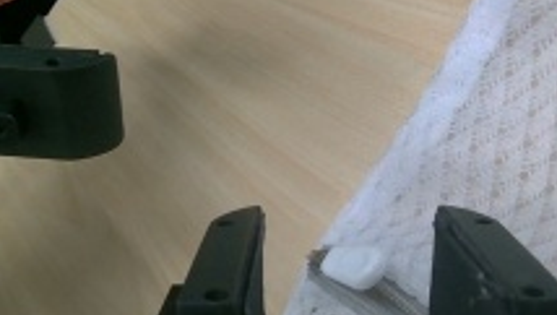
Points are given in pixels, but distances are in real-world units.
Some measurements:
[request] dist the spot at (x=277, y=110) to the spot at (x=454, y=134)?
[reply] Just about 0.067 m.
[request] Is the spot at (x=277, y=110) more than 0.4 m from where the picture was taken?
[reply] No
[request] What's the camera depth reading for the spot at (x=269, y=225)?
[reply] Around 0.174 m.
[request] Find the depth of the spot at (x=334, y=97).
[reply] 0.179 m from the camera.
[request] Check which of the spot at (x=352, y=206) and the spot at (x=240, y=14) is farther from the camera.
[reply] It's the spot at (x=240, y=14).
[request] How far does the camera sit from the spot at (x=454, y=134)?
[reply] That's 0.146 m.
